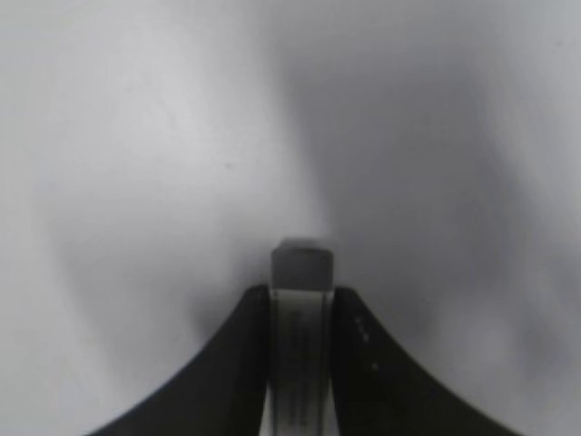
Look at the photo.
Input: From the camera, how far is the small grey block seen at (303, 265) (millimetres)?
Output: Roughly 109 mm
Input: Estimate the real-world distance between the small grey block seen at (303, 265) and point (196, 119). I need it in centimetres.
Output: Roughly 4.4 cm
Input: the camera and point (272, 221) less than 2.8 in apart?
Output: No
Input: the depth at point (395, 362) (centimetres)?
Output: Roughly 8.2 cm
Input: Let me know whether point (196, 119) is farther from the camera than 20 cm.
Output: No
